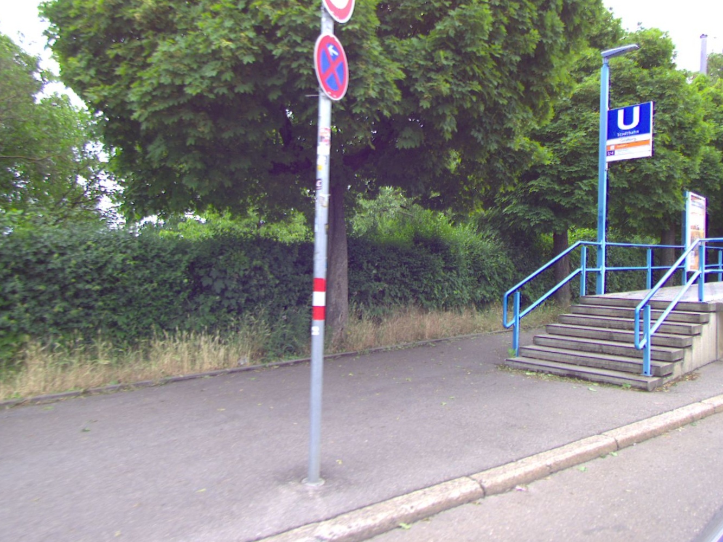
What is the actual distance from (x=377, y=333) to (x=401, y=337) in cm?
46

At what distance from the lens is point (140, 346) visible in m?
7.11

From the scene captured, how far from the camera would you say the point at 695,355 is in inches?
291

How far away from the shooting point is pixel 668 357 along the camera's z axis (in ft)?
22.9

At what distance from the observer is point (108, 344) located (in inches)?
259

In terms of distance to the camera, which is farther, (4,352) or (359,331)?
(359,331)

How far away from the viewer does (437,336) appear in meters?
9.86

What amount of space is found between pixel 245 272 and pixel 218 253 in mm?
531

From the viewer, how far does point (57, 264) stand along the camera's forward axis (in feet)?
19.3

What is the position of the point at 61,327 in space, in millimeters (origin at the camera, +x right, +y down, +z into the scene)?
(-3597, 655, 6195)

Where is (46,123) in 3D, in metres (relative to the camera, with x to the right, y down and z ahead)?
(-5.93, -2.67, 9.64)

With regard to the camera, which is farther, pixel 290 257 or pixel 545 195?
pixel 545 195

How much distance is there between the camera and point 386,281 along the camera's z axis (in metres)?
10.7

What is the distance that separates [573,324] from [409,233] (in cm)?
445

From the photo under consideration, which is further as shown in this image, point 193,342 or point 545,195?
point 545,195

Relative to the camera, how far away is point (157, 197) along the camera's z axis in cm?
861

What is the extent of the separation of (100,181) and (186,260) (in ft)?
14.3

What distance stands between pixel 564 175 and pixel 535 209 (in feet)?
3.03

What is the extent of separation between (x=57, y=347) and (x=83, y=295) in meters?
0.72

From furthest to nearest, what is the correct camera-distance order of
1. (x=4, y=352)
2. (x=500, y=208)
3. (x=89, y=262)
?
(x=500, y=208) > (x=89, y=262) > (x=4, y=352)

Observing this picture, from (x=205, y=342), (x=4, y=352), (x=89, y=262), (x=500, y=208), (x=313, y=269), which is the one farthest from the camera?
(x=500, y=208)

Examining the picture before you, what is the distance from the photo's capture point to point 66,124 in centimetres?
977

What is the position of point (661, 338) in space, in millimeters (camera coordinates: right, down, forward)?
(3907, 847, 7405)
